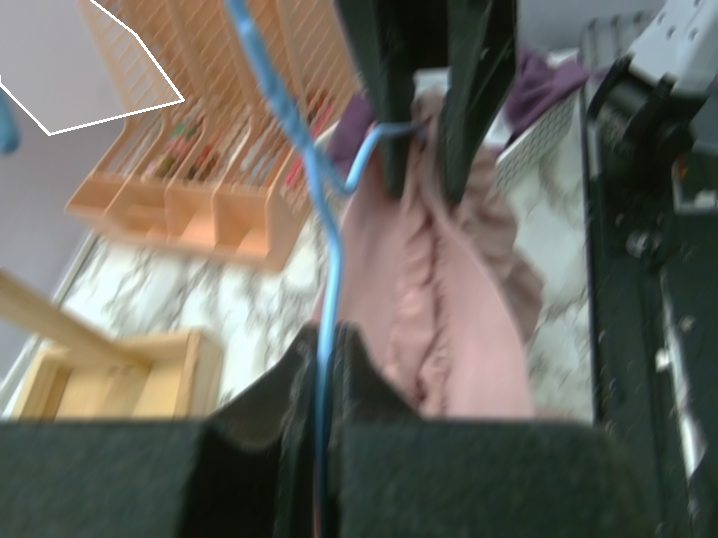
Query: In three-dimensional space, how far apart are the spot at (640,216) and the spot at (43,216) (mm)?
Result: 797mm.
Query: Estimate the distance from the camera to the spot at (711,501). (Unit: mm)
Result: 378mm.
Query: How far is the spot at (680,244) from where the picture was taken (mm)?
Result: 498mm.
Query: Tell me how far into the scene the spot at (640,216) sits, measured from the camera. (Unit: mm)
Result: 524mm.
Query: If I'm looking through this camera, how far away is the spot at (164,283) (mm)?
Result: 673mm.
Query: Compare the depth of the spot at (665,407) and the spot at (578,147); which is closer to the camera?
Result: The spot at (665,407).
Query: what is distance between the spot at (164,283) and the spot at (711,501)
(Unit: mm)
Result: 645mm.
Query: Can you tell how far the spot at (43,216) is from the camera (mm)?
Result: 714mm.
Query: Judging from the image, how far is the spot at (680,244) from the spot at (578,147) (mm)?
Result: 177mm.
